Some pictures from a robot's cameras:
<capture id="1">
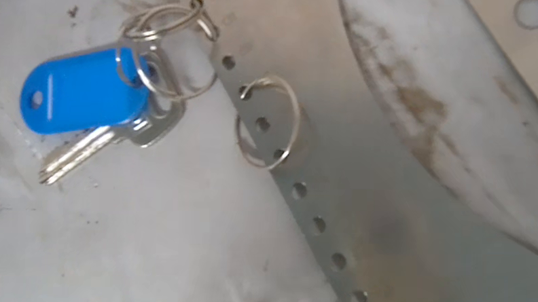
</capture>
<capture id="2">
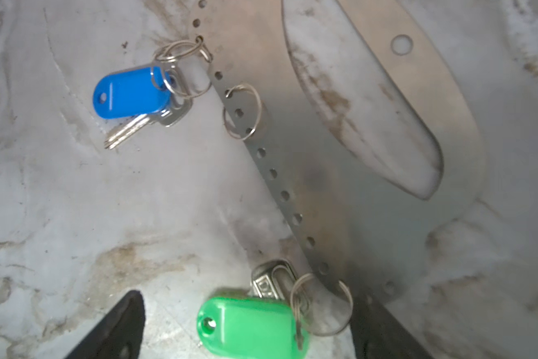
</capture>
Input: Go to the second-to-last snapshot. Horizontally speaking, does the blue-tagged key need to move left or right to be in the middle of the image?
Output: right
